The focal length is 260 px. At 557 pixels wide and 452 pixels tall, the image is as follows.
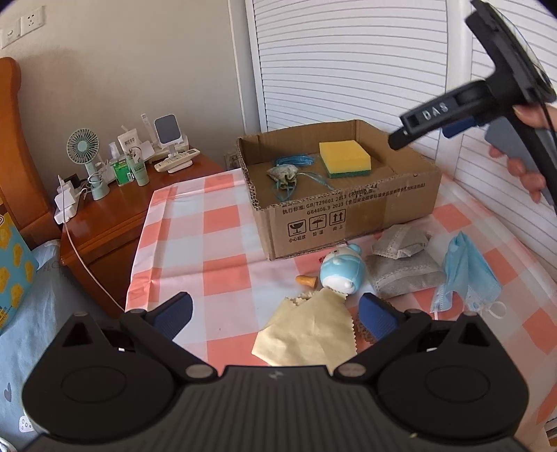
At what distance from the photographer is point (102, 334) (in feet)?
0.212

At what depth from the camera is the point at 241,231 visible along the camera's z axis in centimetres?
35.3

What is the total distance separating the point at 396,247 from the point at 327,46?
1.975 ft

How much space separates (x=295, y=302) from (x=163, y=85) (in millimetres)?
858

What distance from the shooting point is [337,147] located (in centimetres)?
42.0

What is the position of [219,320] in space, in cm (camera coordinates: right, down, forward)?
(-5.7, 8.9, 24.9)

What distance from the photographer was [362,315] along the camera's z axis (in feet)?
0.411

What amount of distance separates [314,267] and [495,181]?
1.309 ft

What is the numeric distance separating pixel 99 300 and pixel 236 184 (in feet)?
1.535

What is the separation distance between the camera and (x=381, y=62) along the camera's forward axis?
0.469 metres

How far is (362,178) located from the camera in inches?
15.13

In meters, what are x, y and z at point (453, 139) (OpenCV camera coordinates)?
(0.343, -0.179, 0.392)

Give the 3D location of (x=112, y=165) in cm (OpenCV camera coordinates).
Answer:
(-45.7, -18.7, 60.9)

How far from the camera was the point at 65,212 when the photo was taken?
1.739 feet

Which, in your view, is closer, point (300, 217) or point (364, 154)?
point (300, 217)

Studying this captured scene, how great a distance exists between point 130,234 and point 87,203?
24.5 cm

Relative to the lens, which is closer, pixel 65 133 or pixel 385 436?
pixel 385 436

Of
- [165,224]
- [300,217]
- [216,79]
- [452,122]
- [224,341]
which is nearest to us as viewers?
[452,122]

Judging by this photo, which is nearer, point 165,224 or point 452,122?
point 452,122

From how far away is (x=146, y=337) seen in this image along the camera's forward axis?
70 mm

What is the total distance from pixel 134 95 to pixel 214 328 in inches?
32.53

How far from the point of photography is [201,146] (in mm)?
951

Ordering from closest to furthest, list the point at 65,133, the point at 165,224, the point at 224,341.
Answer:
the point at 224,341, the point at 165,224, the point at 65,133
